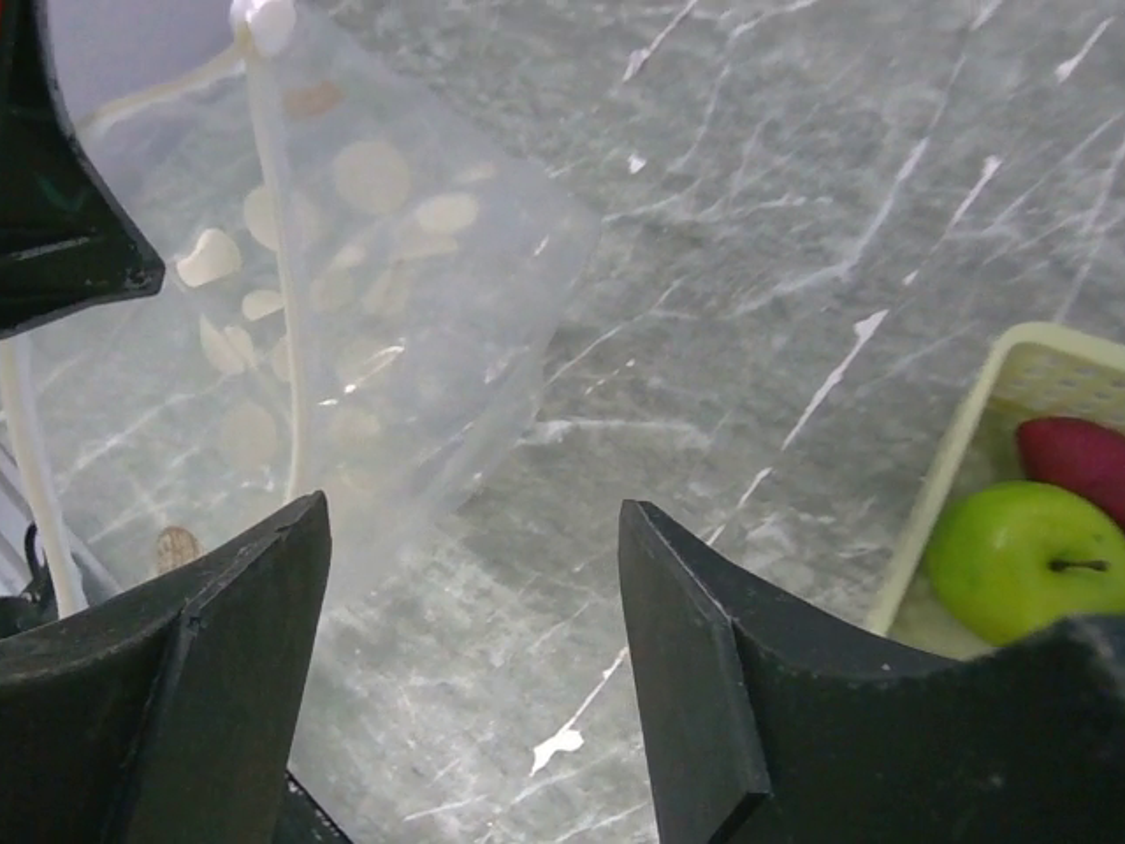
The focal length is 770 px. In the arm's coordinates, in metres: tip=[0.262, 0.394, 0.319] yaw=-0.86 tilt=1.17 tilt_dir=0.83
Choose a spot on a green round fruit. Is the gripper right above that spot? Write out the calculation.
Green round fruit: pixel (1030, 561)
Going straight down, the gripper lands at: (645, 595)
Error right in the picture ≈ 0.173 m
Error up in the picture ≈ 0.008 m
Picture right, in the arm's axes = (cos(yaw), sin(yaw)) = (cos(-0.86), sin(-0.86)) = (0.652, -0.758)
Picture up, in the arm's axes = (-sin(yaw), cos(yaw)) = (0.758, 0.652)
Move = error right * picture right + error up * picture up = 0.173 * (0.652, -0.758) + 0.008 * (0.758, 0.652) = (0.119, -0.126) m
Target = tip + move = (0.262, 0.394) + (0.119, -0.126) = (0.381, 0.268) m
Distance to move = sqrt(0.119^2 + (-0.126)^2) = 0.173 m
Lined up (within 0.02 m)? 0.173 >= 0.02, so no
